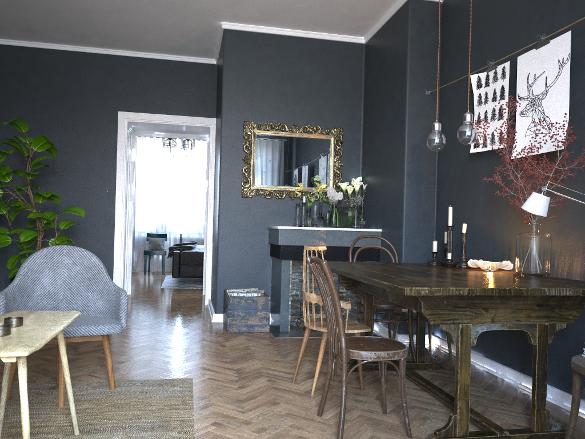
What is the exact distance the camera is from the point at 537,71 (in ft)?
9.83

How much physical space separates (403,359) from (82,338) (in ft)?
5.72

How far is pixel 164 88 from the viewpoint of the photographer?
6.09m

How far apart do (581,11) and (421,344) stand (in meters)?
2.24

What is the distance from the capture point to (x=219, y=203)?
5094 mm

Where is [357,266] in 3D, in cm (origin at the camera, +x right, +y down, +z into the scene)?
(41, 24, 319)

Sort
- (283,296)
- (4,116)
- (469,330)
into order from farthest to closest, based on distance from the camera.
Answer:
(4,116) → (283,296) → (469,330)

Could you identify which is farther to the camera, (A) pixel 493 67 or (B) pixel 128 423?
(A) pixel 493 67

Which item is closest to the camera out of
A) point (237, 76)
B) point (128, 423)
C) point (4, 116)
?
point (128, 423)

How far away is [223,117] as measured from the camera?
201 inches

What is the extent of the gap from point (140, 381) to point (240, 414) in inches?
31.8

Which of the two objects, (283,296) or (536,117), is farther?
(283,296)

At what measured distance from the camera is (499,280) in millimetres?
2414

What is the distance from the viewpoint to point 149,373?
10.6 ft

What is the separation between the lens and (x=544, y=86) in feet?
9.63

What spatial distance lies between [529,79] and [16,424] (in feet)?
10.9

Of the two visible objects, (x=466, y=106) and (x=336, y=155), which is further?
(x=336, y=155)

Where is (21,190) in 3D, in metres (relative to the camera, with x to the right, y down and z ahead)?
(-2.67, -0.36, 4.99)

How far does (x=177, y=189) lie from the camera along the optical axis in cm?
1053

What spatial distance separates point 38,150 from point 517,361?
442 centimetres

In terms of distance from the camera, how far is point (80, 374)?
3.17 metres

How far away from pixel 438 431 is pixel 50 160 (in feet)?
17.2

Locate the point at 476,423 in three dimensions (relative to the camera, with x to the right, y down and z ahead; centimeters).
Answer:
(88, 94, 243)
